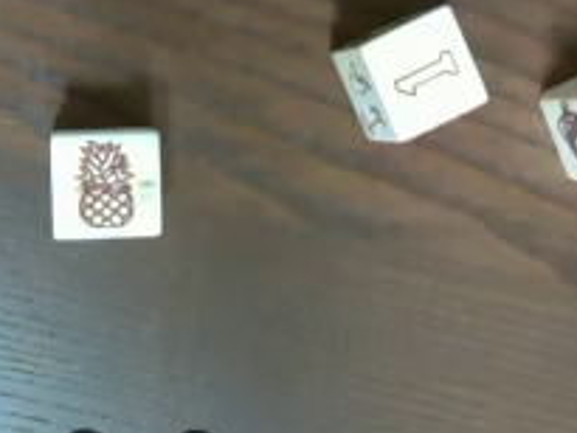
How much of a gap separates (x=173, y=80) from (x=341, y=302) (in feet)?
0.291

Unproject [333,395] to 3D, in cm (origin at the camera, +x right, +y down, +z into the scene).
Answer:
(1.3, 5.7, 30.3)

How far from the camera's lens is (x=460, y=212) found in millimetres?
307

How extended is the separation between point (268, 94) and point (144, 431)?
0.370 ft

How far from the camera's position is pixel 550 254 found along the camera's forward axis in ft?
1.038

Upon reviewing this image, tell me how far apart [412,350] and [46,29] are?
0.155 m

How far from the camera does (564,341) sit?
1.054ft

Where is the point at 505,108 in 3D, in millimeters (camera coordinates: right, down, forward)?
(67, -35, 307)

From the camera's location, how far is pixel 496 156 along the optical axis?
1.010 ft

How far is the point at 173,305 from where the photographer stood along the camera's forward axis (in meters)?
0.287

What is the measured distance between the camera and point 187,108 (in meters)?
0.281

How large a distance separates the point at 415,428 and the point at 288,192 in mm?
88

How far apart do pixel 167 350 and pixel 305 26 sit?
0.360 feet

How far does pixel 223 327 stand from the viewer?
0.292 meters

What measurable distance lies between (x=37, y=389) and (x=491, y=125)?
0.545 feet

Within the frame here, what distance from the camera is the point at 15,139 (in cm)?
26.8

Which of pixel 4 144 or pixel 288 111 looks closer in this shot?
pixel 4 144

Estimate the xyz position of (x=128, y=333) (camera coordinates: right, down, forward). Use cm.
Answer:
(-5.1, 3.6, 28.4)

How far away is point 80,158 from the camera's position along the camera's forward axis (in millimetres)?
245
